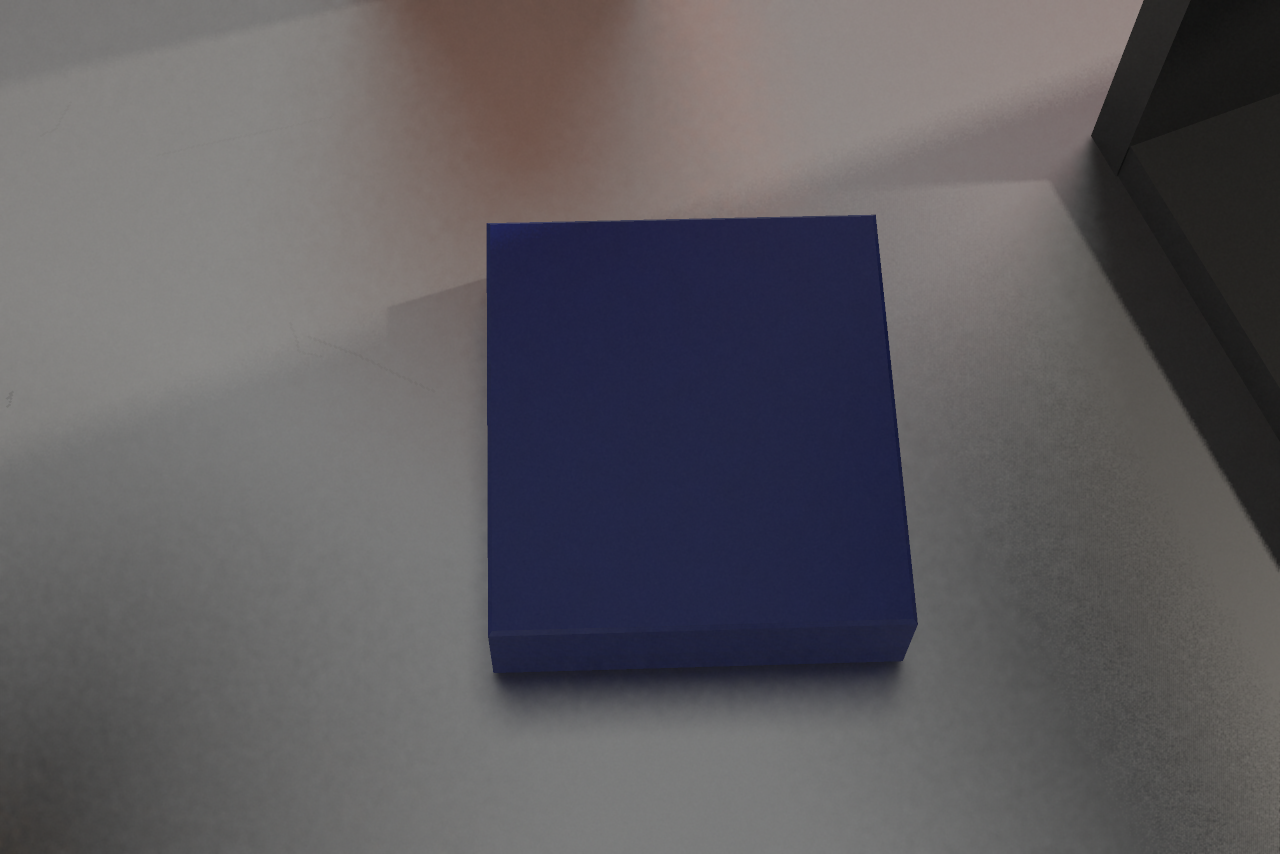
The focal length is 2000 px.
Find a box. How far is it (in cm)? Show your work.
Location: (692, 446)
Opposite edges: (691, 219), (704, 666)
Size in pixels = sqrt((704 - 691)^2 + (666 - 219)^2) = 447 px
True size: about 9.0 cm
Distance = focal length * true size / size in pixels = 2000 * 9.0 / 447 = 40.3 cm
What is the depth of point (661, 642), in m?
0.371
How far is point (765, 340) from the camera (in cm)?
39.1
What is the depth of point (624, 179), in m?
0.433
